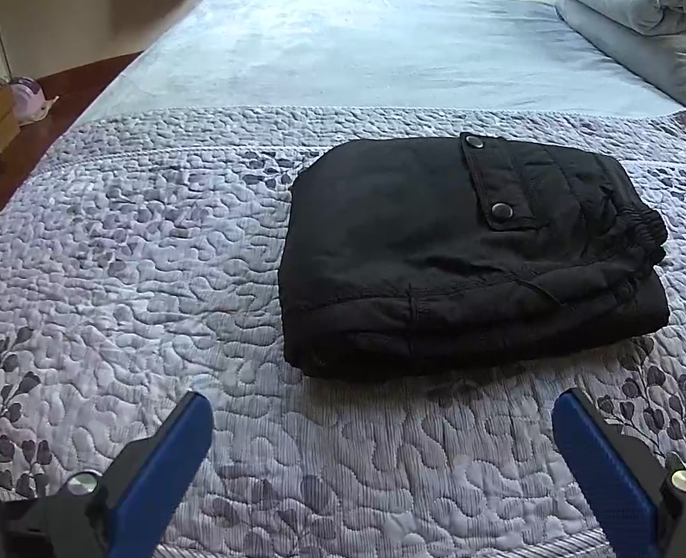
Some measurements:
What is the depth value of the surface at [313, 43] (mm)? -> Approximately 867 mm.
Please report the distance between the lens and the surface at [451, 113]. Report lengths in mm. -> The surface at [451, 113] sits about 648 mm away.
which is nearer, the surface at [305, 195] or the surface at [408, 455] -> It looks like the surface at [408, 455] is nearer.
If you measured straight from the surface at [289, 146] to the surface at [408, 455] with a ruler, what would you get (mm)? -> My estimate is 435 mm.
